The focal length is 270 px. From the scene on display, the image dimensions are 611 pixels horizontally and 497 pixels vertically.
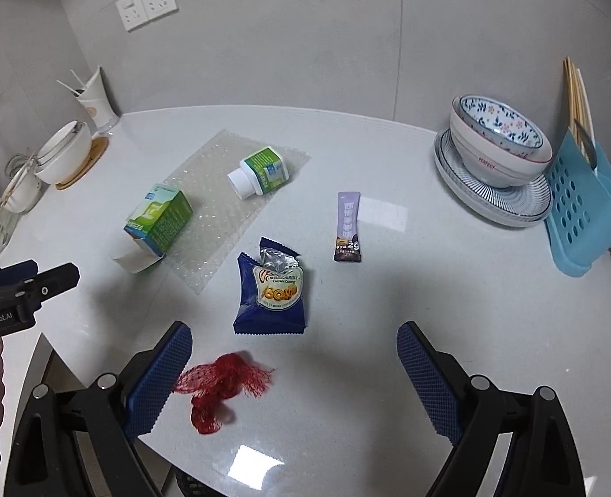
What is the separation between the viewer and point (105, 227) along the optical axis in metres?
0.350

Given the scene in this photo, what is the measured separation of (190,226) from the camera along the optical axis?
1.058 ft

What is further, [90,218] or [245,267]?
[90,218]

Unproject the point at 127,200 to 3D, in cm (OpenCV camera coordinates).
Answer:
(-29.3, -8.0, 37.5)

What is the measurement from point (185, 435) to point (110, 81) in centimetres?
81.8

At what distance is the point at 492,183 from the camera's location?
11.07 inches

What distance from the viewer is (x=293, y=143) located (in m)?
0.395

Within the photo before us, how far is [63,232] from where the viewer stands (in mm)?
364

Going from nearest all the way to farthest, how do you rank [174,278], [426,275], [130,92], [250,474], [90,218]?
[250,474] → [426,275] → [174,278] → [90,218] → [130,92]

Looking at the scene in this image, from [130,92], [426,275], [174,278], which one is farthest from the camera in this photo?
[130,92]

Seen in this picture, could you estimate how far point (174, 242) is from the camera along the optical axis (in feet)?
1.025

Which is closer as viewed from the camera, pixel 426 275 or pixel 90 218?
pixel 426 275

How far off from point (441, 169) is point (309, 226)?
181 mm

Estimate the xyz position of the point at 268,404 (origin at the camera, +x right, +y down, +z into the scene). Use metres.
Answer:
(-0.032, 0.138, 0.211)

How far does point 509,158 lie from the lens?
0.223 meters

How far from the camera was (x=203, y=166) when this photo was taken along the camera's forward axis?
14.77 inches

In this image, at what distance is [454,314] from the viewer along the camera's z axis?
0.237 metres

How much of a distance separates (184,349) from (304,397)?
153mm

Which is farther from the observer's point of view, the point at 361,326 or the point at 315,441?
the point at 361,326

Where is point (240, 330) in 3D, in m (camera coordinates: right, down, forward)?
(-0.052, 0.066, 0.208)

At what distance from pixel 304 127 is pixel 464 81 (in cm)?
27.0

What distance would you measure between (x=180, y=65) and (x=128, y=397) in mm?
594

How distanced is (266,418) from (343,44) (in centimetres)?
47.6
